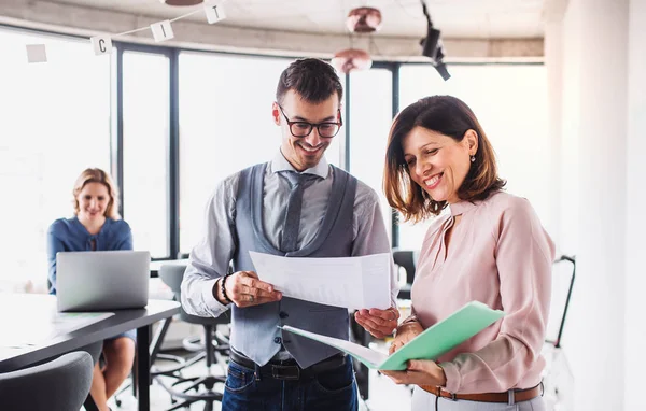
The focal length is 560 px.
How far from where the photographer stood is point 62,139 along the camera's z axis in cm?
473

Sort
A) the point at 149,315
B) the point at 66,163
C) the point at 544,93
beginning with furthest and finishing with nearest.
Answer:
the point at 544,93
the point at 66,163
the point at 149,315

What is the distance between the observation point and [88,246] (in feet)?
11.0

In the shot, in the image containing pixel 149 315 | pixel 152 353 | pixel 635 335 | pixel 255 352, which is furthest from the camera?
pixel 152 353

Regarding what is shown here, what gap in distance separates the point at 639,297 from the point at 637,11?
1321mm

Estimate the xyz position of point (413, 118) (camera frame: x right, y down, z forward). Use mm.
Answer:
(206, -196, 1267)

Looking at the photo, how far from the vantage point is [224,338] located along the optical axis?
4.49 metres

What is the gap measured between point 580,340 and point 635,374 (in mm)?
923

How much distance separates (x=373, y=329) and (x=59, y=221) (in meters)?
2.67

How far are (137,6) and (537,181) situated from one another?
168 inches

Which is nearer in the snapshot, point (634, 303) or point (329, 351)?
point (329, 351)

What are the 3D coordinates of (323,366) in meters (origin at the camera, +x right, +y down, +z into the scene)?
(0.00, 0.42, 1.44)

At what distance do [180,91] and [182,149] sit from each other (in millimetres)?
552

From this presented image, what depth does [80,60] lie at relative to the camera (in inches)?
191

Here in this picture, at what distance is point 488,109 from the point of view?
5.93 meters

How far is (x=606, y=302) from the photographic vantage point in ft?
10.2

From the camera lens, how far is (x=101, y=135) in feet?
16.4

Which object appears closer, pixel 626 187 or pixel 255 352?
pixel 255 352

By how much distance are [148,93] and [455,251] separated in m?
4.68

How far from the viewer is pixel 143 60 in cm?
529

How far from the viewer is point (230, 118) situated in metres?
5.53

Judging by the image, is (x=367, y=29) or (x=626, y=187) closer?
(x=626, y=187)

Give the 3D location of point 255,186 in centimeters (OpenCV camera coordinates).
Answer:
(-18, -5, 151)
